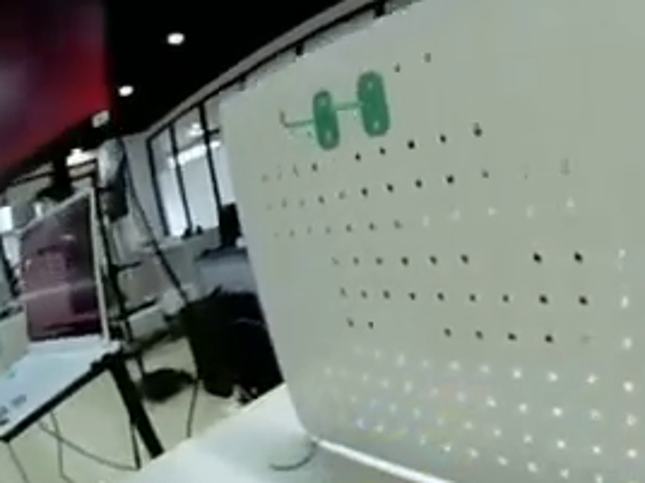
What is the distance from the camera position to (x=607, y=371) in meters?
0.249

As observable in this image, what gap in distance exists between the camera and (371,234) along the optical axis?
371 millimetres

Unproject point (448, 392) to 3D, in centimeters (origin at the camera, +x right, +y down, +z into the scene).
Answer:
(9.0, 11.1, 35.3)

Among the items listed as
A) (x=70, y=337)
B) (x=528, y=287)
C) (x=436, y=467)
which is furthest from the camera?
(x=70, y=337)

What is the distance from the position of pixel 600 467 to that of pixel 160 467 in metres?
0.513

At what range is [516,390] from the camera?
12.00 inches

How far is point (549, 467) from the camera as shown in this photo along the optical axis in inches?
11.71

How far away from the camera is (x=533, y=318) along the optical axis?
28.1cm

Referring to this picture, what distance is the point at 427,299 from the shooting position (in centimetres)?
34.4

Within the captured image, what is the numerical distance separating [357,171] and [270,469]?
33.3 cm

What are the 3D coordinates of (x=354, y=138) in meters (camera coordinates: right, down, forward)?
(0.021, -0.073, 0.360)

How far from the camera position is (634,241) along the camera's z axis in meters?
0.222

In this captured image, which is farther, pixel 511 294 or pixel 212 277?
pixel 212 277

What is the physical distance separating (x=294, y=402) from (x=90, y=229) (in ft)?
1.483

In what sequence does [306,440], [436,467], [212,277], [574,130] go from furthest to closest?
[212,277], [306,440], [436,467], [574,130]

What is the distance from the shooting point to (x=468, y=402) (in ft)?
1.118

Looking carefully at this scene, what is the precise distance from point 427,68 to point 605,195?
135 millimetres

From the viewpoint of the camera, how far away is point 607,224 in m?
0.231

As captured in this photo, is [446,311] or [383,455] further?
[383,455]

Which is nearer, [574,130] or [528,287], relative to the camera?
[574,130]

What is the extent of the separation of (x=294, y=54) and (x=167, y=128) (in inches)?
101.46

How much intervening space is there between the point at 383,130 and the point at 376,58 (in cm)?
5.0

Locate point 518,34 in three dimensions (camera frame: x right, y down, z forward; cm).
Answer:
(9.7, -11.5, 24.6)
